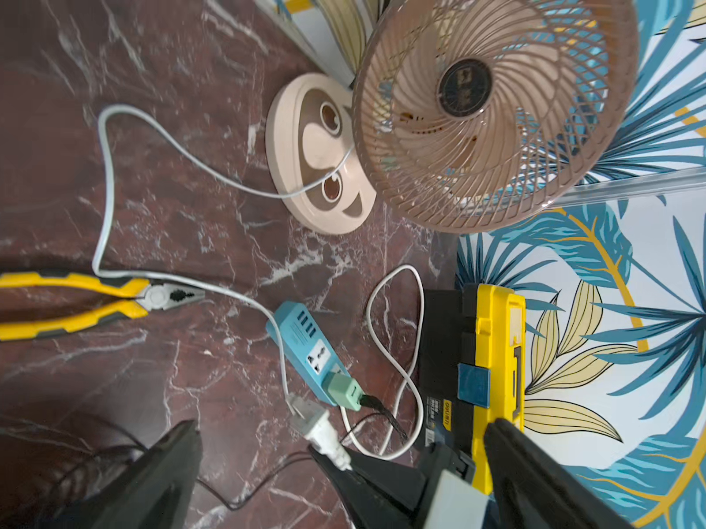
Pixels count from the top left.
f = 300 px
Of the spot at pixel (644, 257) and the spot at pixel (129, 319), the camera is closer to the spot at pixel (129, 319).
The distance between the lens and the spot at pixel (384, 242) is 583 mm.
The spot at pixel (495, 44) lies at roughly 274 mm from the camera.
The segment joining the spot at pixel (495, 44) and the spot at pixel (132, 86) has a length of 340 mm.
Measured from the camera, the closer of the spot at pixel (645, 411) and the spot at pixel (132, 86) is the spot at pixel (132, 86).
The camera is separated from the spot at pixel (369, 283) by 543 mm.
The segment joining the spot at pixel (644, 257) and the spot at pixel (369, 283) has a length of 595 mm.
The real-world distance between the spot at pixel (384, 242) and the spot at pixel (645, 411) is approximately 583 mm.
